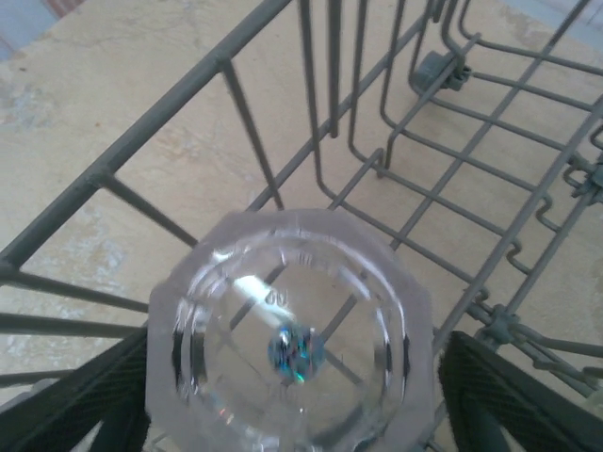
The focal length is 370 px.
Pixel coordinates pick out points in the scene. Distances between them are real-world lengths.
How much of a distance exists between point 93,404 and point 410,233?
0.205 metres

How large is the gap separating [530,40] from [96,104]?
343 millimetres

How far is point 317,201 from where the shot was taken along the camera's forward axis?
250 mm

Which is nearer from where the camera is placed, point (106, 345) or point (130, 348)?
point (130, 348)

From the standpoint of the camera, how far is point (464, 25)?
291 millimetres

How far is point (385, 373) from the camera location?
0.080 meters

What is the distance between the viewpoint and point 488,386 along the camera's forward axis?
7.4 cm

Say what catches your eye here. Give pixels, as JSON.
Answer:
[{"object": "faceted clear tumbler", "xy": [292, 353]}]

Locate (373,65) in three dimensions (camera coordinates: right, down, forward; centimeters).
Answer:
(5.7, -12.2, 28.5)

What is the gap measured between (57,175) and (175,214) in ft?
0.333

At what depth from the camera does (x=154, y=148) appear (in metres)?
0.276

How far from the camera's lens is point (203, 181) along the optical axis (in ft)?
0.862

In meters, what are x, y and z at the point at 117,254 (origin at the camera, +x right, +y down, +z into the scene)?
(-0.123, 0.021, 0.249)

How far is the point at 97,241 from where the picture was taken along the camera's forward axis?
254 mm

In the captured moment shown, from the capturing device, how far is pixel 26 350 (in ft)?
0.762

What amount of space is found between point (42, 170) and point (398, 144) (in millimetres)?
263

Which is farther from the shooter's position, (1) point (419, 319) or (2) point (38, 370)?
(2) point (38, 370)
